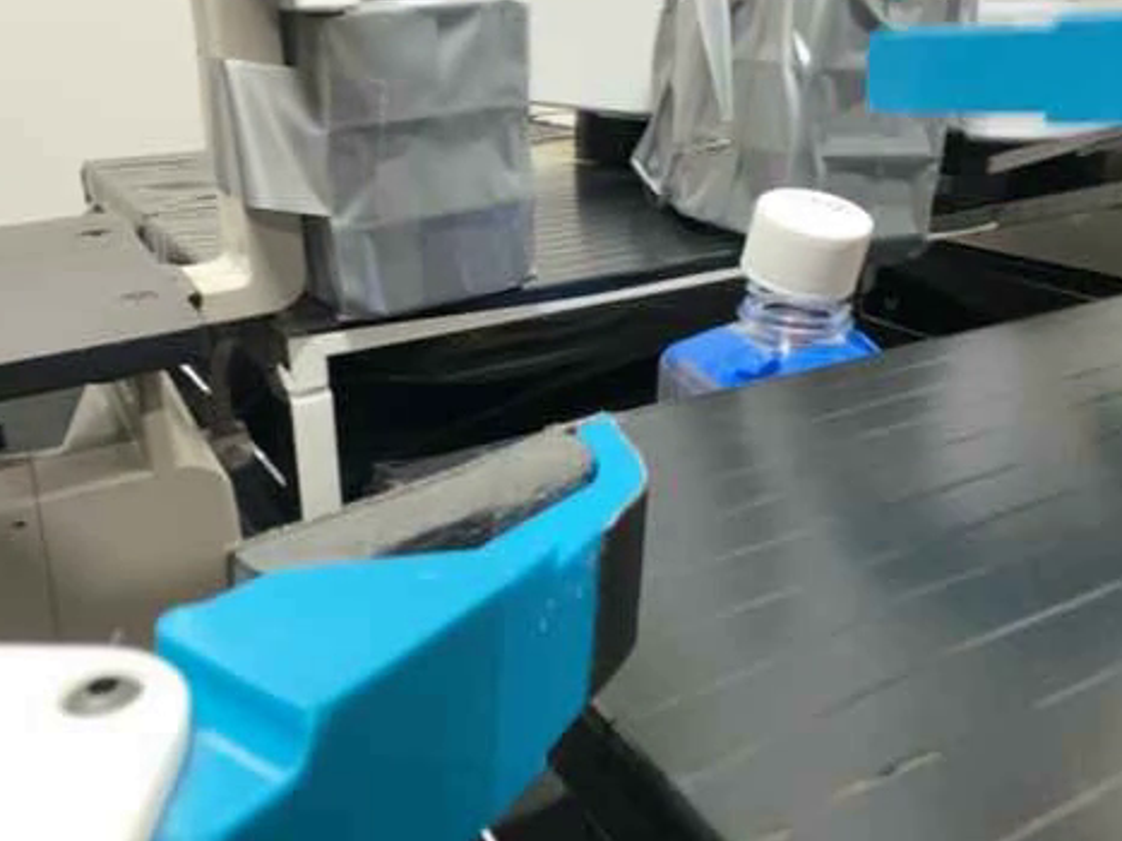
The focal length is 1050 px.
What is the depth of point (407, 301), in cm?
39.2
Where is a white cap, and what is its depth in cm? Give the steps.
Pixel: (808, 236)
Opposite edges: (750, 229), (862, 257)
Span in pixels = √((862 − 750)² + (257 − 229)²) = 115 px
Actual span ≈ 3.8 cm
Distance = focal length × actual span ÷ span in pixels = 1050 × 3.8 ÷ 115 = 34.7 cm
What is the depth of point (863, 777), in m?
0.17
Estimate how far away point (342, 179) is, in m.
0.37
